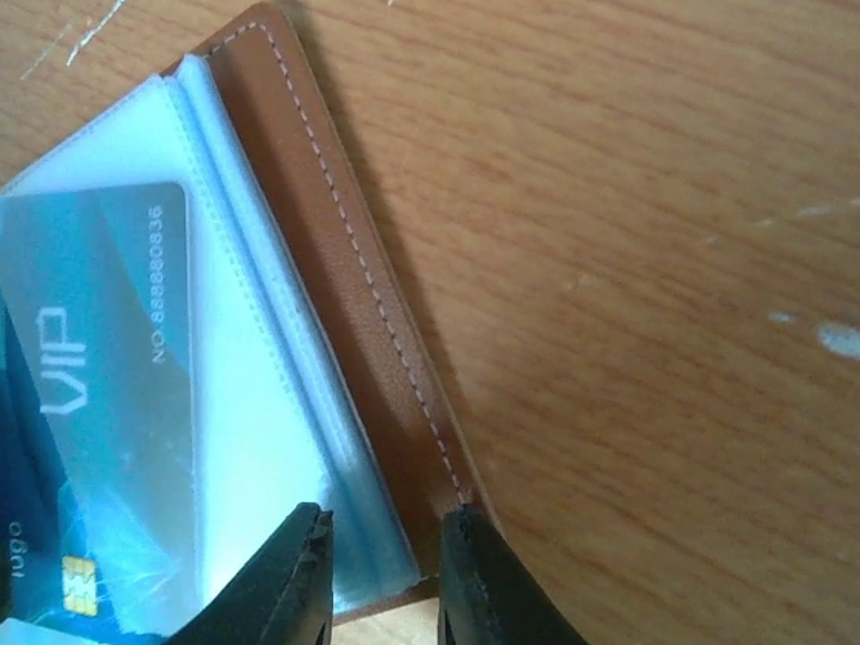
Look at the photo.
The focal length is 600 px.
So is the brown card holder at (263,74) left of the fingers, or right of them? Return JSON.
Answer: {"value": "left"}
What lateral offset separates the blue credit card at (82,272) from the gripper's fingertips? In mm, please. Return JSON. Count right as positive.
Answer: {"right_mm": -57}
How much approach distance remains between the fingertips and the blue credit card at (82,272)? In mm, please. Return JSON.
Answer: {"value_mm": 31}
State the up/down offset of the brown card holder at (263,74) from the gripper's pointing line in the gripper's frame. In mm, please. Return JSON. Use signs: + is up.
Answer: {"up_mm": 64}
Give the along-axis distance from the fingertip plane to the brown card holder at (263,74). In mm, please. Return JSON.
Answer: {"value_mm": 40}
